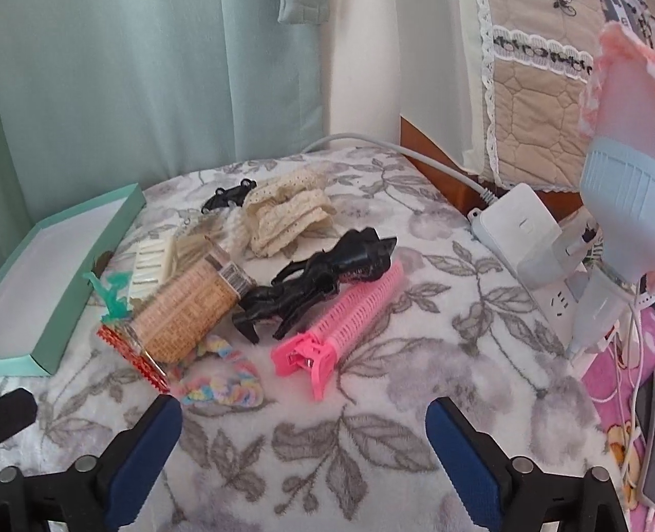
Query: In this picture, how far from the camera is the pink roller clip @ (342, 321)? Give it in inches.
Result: 7.0
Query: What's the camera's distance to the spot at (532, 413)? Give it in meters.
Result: 0.139
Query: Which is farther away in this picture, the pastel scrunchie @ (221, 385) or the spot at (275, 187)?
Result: spot at (275, 187)
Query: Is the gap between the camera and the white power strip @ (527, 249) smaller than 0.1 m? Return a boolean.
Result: false
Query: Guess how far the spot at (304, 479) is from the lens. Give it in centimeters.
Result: 12.6
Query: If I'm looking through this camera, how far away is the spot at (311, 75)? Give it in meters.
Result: 0.374
